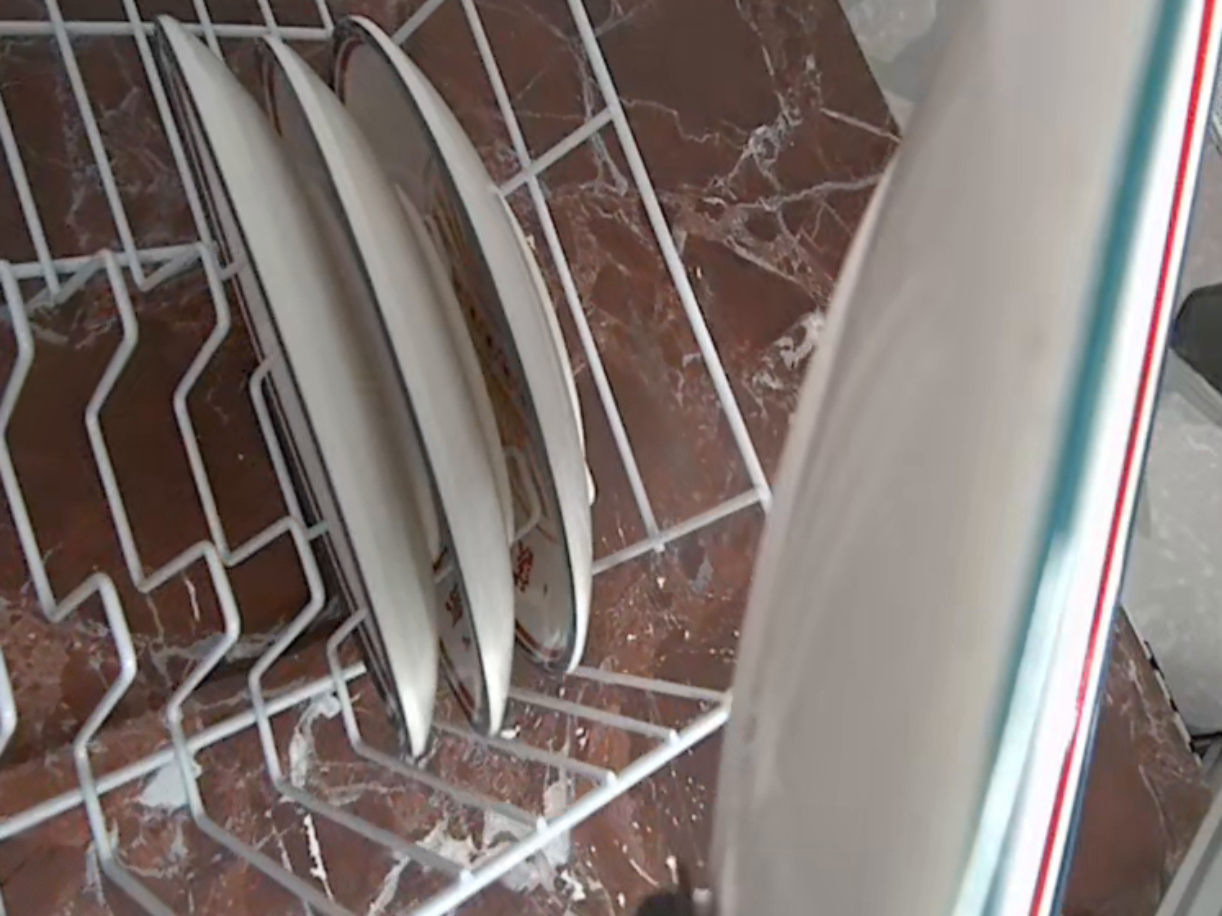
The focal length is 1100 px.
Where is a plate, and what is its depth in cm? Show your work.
Position in the image: (391, 97)
Edge pixels: (393, 38), (586, 628)
Size in pixels = √((586 − 393)² + (628 − 38)²) = 621 px
Real size ≈ 15.5 cm
Depth = focal length × real size / size in pixels = 1100 × 15.5 / 621 = 27.5 cm
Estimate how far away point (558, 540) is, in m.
0.280
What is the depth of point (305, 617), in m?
0.380
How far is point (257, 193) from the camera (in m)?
0.232
